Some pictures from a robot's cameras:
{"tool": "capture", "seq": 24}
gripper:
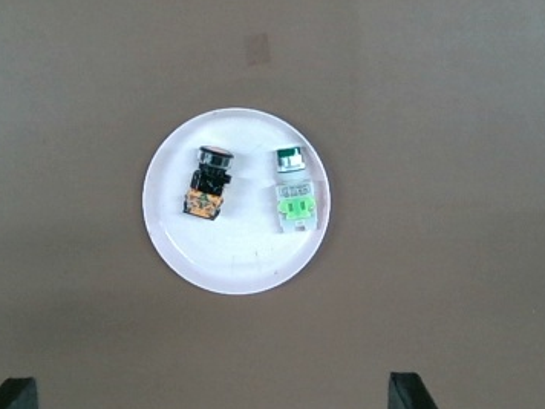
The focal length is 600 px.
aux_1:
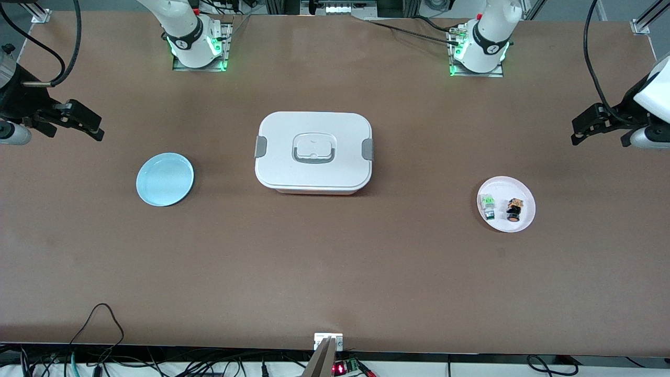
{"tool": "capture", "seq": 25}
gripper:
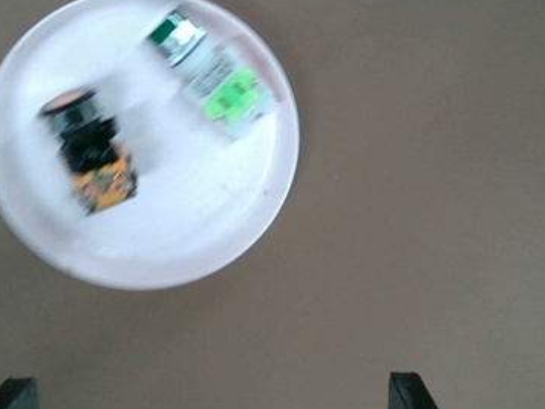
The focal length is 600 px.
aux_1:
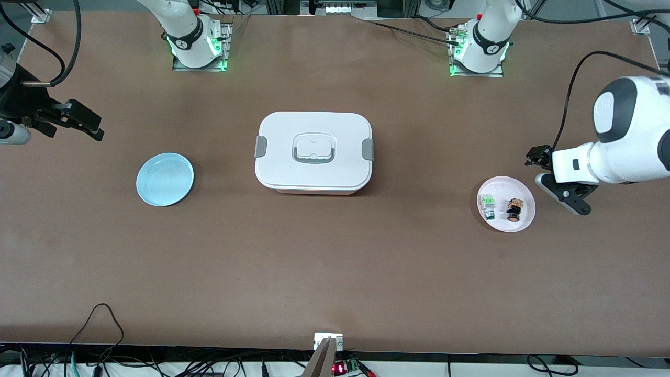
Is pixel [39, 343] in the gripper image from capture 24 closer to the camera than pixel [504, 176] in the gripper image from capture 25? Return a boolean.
false
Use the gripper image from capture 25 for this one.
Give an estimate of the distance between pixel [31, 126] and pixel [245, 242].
5.9 inches
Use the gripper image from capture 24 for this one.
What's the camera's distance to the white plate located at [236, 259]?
23.9 inches
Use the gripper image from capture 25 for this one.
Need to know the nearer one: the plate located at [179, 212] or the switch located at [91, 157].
the switch
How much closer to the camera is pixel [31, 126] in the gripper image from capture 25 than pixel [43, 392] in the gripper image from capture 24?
11.3 inches
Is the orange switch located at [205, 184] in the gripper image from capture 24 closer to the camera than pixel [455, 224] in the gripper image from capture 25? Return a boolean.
false
